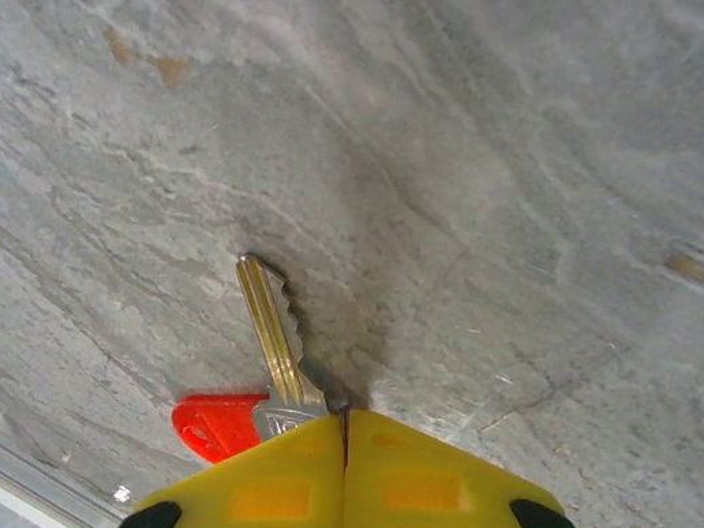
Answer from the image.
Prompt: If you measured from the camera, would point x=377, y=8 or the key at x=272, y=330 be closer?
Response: point x=377, y=8

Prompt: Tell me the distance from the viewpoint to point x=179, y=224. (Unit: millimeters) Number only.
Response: 85

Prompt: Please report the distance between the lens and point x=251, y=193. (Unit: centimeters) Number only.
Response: 7.6

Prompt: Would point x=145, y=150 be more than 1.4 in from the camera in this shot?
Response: yes

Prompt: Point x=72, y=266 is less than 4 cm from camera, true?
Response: no

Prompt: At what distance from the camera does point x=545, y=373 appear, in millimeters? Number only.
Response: 81

